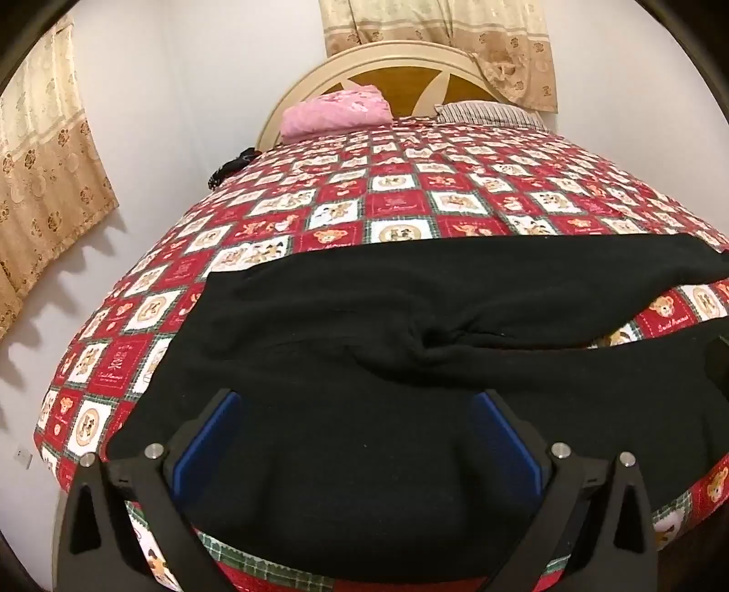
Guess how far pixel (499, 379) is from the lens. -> approximately 155 millimetres
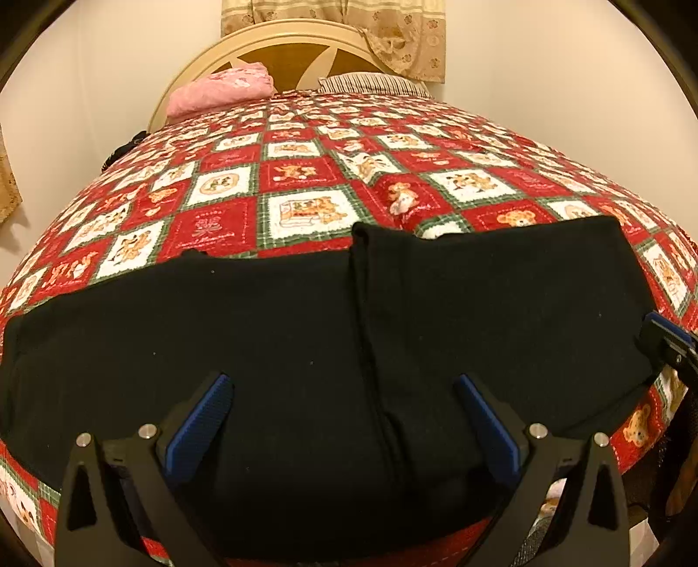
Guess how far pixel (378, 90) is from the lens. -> approximately 1098 millimetres
